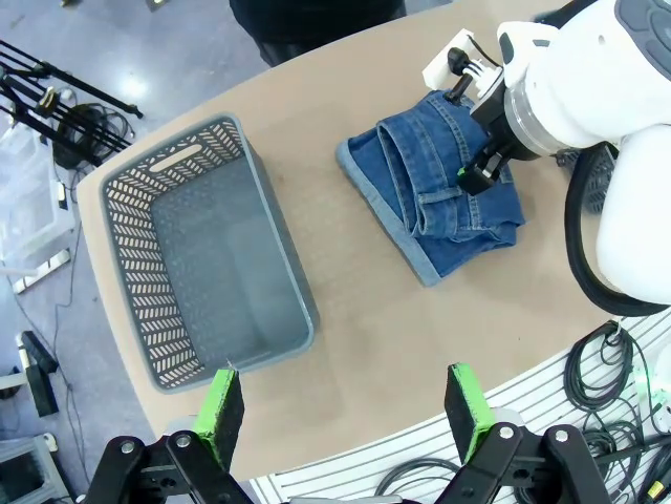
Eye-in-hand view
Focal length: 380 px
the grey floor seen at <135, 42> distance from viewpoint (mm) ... 1607
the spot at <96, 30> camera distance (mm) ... 1662
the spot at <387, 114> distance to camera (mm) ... 543
